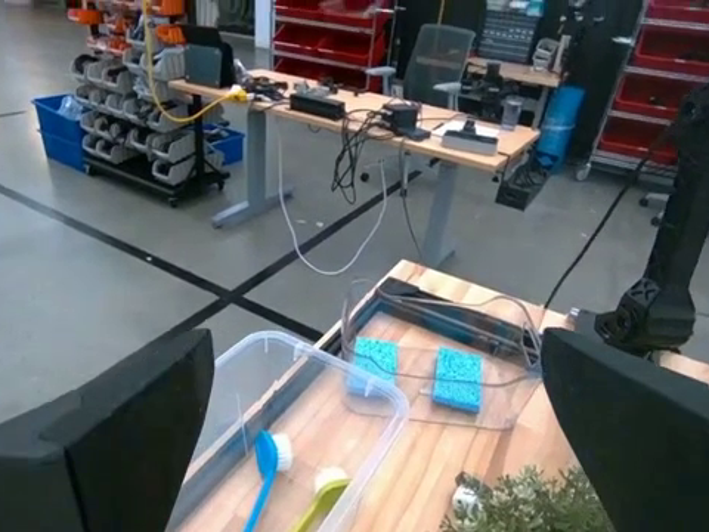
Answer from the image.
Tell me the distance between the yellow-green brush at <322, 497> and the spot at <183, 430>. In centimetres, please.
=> 44 cm.
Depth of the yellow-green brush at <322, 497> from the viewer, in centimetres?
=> 48 cm.
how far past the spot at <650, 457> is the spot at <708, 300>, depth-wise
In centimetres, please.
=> 261 cm.
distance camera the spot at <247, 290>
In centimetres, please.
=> 229 cm.
